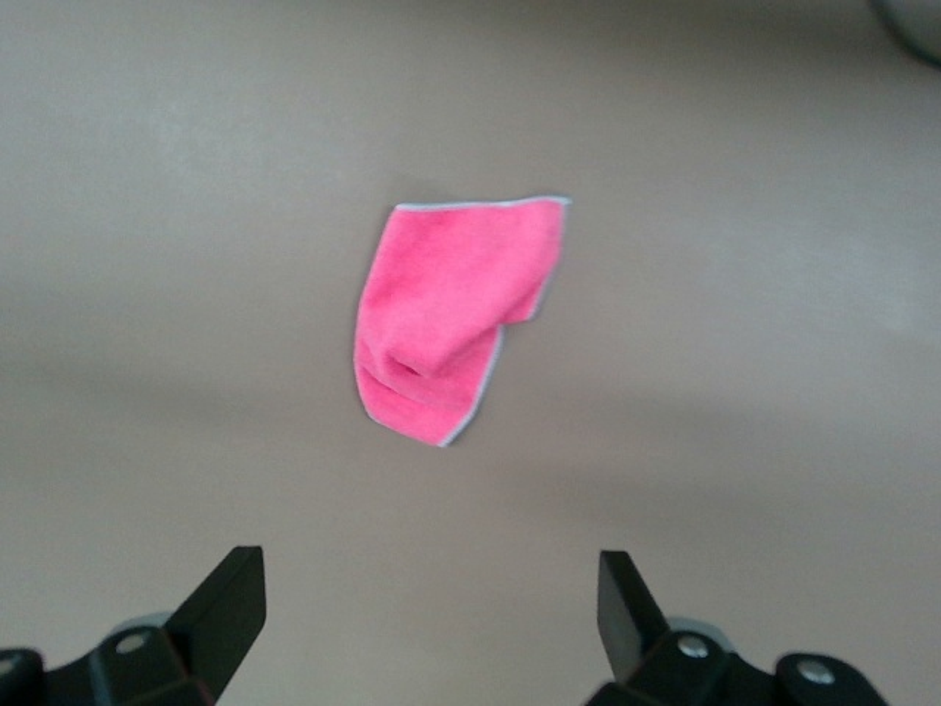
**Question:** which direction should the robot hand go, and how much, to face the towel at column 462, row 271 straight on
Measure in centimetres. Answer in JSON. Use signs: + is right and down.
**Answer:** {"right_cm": 0.4, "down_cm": -9.4}

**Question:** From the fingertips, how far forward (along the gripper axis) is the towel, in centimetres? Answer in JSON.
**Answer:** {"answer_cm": 34.8}

